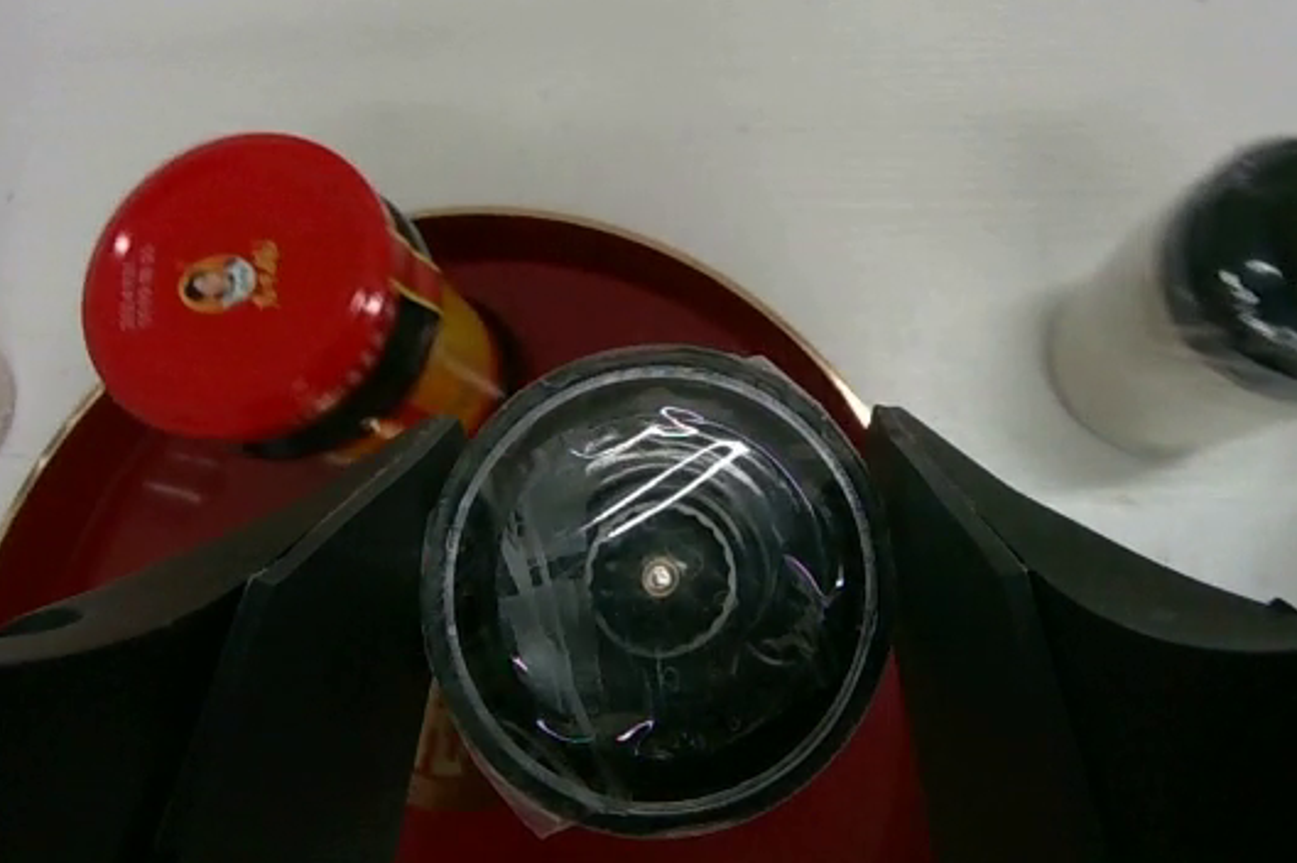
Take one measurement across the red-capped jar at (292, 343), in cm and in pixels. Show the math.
Real span ≈ 6.7 cm
Edges: (292, 138), (292, 454)
Span in pixels = 454 − 138 = 316 px
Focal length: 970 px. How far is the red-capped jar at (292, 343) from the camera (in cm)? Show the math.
Depth = focal length × real span ÷ span in pixels = 970 × 6.7 ÷ 316 = 20.6 cm
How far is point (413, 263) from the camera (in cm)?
20.4
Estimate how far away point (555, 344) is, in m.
0.327
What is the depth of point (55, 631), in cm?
7.0
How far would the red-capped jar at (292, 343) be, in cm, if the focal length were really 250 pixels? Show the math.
Depth = focal length × real span ÷ span in pixels = 250 × 6.7 ÷ 316 = 5.3 cm
